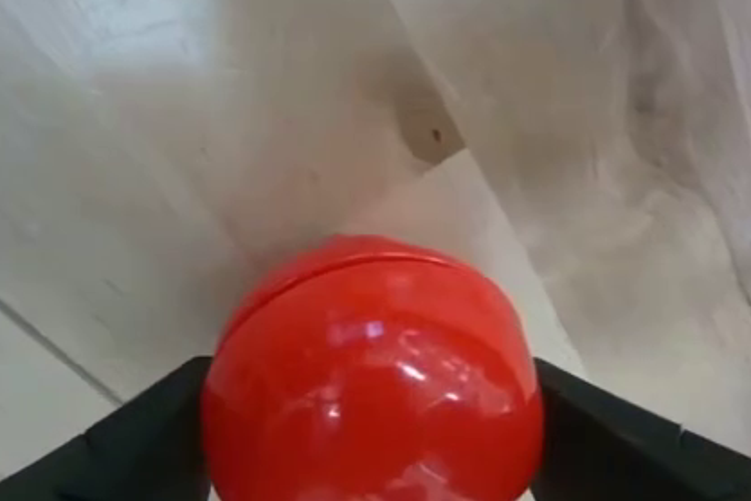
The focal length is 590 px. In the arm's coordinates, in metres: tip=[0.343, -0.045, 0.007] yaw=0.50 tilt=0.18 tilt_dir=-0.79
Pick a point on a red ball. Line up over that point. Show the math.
Red ball: at (371, 402)
Where the gripper would land: (382, 385)
Error right in the picture: about -0.006 m
Error up in the picture: about 0.019 m (as if seen from straight overhead; perspective puts the point's pixel below the landing spot)
Picture right, in the arm's axes = (cos(yaw), sin(yaw)) = (cos(0.50), sin(0.50)) = (0.878, 0.479)
Picture up, in the arm's axes = (-sin(yaw), cos(yaw)) = (-0.479, 0.878)
Move = error right * picture right + error up * picture up = -0.006 * (0.878, 0.479) + 0.019 * (-0.479, 0.878) = (-0.014, 0.014) m
Target = tip + move = (0.343, -0.045) + (-0.014, 0.014) = (0.329, -0.031) m
Length of the move = sqrt((-0.014)^2 + 0.014^2) = 0.01980 m
Lined up before moving (within 0.02 m)? 0.01980 < 0.02, so yes
